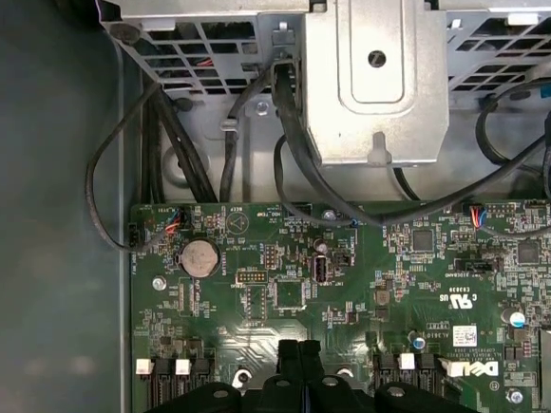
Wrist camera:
<question>Nearer to camera: the motherboard @ column 290, row 292, or the grey metal drive cage @ column 375, row 73?</question>
<answer>The grey metal drive cage.</answer>
